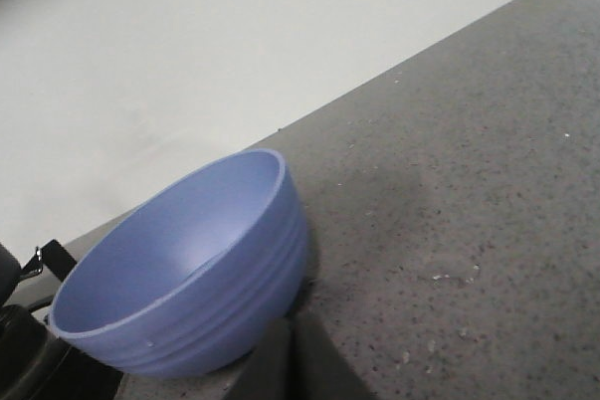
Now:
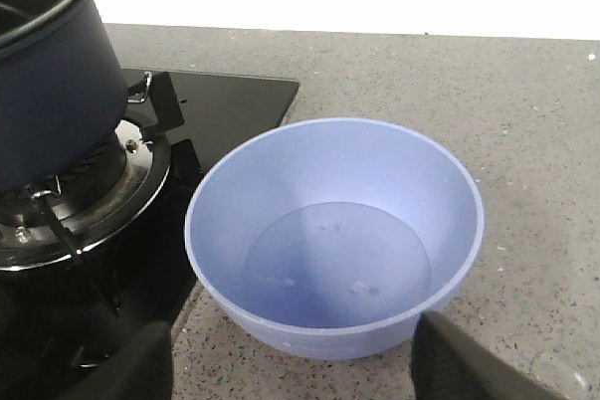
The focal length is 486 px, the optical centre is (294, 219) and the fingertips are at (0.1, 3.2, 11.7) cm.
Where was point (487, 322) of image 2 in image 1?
[372, 266]
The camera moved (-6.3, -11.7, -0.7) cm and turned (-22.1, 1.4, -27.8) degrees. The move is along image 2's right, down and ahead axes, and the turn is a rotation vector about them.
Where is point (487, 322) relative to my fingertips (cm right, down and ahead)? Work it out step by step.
Same point in image 1: (372, 266)
Lens distortion: small
Without the rotation = (372, 266) rotated by (22.1, -1.4, 27.8) degrees = (376, 112)
Disparity in y = 112 - 322 = -210 px
Pixels from centre = 112 - 219 = -107 px
Depth = (focal length × move down - pixels from centre × move ahead) / disparity = (486 × (-11.7) - (-107) × (-0.7)) / (-210) = (-5686.2 - 74.9) / (-210) = -5761.1 / (-210) = 27.4 cm
Right of the camera = (x - centre x) × depth / focal length = (487 - 294) × 27.4 / 486 = 10.9 cm
Down from the camera = (y - centre y) × depth / focal length = (322 - 219) × 27.4 / 486 = 5.8 cm
Offset = (right, down, depth) - fingertips = (10.9, 5.8, 27.4) - (0.1, 3.2, 11.7) = (10.8, 2.6, 15.7) cm
Between the fingers? no
